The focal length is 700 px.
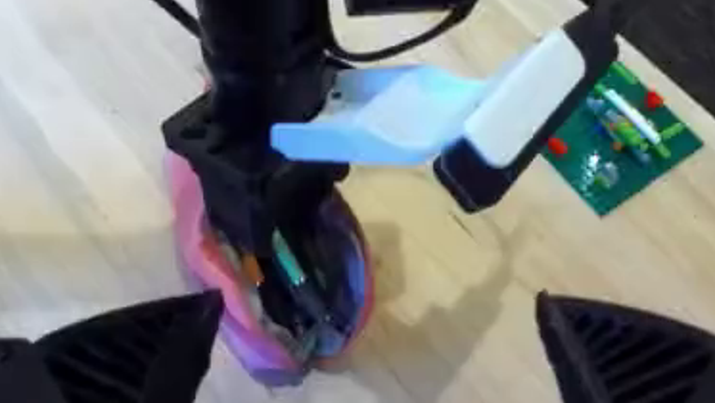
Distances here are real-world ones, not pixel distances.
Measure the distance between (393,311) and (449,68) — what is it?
10.41 inches

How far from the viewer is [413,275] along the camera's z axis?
54.7cm

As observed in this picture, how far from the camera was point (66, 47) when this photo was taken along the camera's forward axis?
605mm

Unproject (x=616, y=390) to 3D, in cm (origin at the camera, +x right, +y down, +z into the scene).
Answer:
(5.0, 3.7, 13.4)

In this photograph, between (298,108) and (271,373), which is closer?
(298,108)

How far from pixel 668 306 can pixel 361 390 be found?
274mm

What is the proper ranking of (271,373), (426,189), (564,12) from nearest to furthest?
(271,373)
(426,189)
(564,12)

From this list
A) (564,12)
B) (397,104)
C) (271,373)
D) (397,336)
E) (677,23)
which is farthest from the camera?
(677,23)

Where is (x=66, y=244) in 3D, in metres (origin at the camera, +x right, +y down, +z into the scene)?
(-0.210, 0.032, 0.509)

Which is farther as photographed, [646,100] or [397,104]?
[646,100]

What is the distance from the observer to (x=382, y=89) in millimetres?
319

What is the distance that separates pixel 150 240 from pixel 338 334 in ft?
0.545

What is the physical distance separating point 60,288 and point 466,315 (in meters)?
0.296

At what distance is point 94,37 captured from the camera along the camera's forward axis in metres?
0.617

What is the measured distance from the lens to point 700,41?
2.171 metres

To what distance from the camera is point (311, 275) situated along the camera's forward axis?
41.7 cm

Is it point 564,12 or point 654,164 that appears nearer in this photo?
point 654,164

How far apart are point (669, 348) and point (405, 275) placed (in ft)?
1.332

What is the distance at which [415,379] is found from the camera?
50.1 centimetres

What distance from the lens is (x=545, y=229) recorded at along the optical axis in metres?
0.594

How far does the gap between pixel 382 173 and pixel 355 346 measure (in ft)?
0.518

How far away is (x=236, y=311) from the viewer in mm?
426

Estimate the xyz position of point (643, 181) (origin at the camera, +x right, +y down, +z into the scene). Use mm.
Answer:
(262, -18, 640)
